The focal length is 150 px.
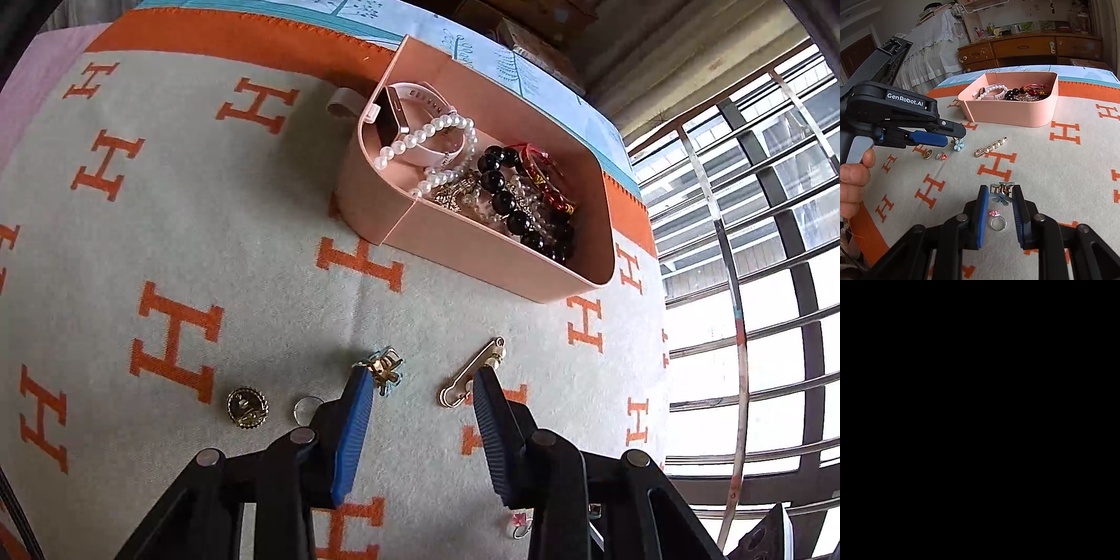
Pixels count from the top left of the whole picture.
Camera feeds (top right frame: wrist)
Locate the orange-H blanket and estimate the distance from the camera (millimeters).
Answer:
(1083,165), 142 millimeters

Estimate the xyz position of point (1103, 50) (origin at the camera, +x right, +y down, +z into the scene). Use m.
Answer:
(0.789, -0.643, 0.586)

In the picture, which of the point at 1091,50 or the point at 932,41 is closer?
the point at 1091,50

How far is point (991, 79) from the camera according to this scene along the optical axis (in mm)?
339

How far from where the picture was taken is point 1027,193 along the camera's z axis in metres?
0.15

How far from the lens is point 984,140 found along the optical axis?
23.4 centimetres

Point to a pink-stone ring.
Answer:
(997, 222)

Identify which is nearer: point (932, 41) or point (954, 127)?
point (954, 127)

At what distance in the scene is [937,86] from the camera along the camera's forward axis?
1.873 feet

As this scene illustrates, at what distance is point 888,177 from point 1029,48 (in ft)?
3.70

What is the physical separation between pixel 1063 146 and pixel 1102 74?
1.103ft

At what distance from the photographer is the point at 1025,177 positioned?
0.16 meters

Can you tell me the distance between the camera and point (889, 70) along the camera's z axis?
0.12 meters

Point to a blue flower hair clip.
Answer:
[1001,191]

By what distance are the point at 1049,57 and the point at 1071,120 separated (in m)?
0.98

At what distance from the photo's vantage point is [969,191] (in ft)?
0.58

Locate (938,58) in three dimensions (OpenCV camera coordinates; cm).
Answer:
(-42.3, -78.4, 122.6)

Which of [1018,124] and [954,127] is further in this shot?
[1018,124]

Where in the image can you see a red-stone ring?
[941, 156]

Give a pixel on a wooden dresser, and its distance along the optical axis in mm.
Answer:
(1023, 50), 930 mm

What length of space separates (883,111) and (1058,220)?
0.19m

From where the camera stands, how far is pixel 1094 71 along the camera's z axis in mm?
312
